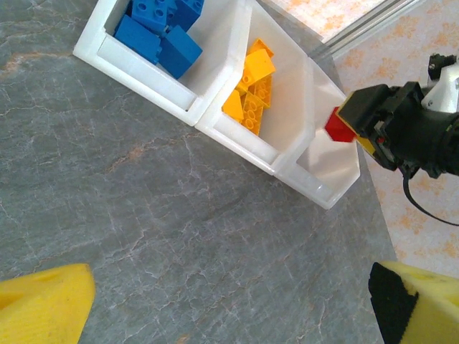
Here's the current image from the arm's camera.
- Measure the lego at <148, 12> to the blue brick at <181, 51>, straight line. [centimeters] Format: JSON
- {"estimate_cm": 5}
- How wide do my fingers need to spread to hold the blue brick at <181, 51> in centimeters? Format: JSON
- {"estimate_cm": 4}
